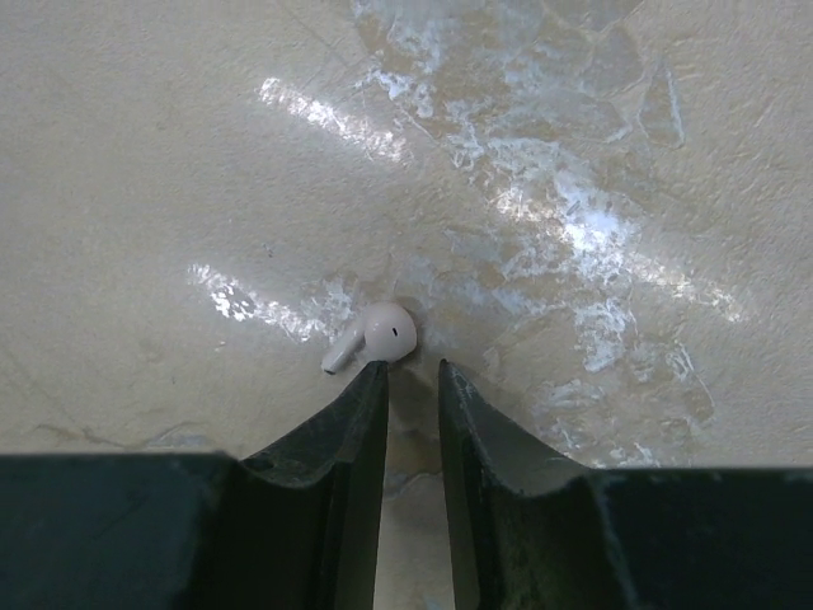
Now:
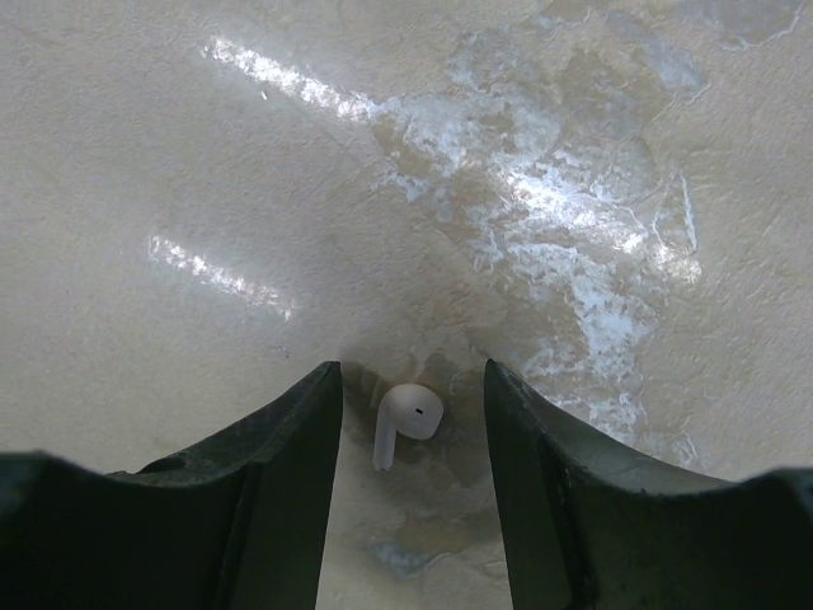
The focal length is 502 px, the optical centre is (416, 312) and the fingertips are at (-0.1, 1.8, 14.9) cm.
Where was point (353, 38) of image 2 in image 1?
out of view
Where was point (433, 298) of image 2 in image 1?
[414, 194]
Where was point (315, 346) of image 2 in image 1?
[298, 245]
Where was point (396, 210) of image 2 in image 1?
[379, 107]
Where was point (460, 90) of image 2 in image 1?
out of view
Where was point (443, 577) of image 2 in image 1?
[421, 501]
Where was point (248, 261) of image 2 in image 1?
[237, 159]
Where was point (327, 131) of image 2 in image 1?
[315, 33]
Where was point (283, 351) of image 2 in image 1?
[267, 250]
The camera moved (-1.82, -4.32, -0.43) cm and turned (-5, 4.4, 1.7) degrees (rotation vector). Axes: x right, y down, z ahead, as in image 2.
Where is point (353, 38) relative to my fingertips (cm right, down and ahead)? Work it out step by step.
In image 1: out of view, so can't triangulate
Depth ≈ 13.6 cm
Right of the camera = (x − centre x) × depth / focal length = (353 − 416) × 13.6 / 502 = -1.7 cm
Down from the camera = (y − centre y) × depth / focal length = (38 − 312) × 13.6 / 502 = -7.4 cm
From the fingertips = (right, down, depth) − fingertips = (-1.7, -7.4, 13.6) − (-0.1, 1.8, 14.9) = (-1.6, -9.2, -1.3) cm
Between the fingers? no
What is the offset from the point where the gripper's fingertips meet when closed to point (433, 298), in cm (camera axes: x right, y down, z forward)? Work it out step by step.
In image 1: (414, 194)
Lens distortion: small
Corrected for the turn = (414, 194) rotated by (5, -4.4, -1.7) degrees = (371, 147)
Parallax in y = 147 − 298 = -151 px
Pixels from centre = 147 − 312 = -165 px
Depth = (focal length × move down − pixels from centre × move ahead) / parallax = (502 × (-4.32) − (-165) × (-0.43)) / (-151) = (-2168.64 − 70.95) / (-151) = -2239.59 / (-151) = 14.8 cm
Right of the camera = (x − centre x) × depth / focal length = (433 − 416) × 14.8 / 502 = 0.5 cm
Down from the camera = (y − centre y) × depth / focal length = (298 − 312) × 14.8 / 502 = -0.4 cm
From the fingertips = (right, down, depth) − fingertips = (0.5, -0.4, 14.8) − (-0.1, 1.8, 14.9) = (0.6, -2.2, -0.1) cm
Between the fingers? no
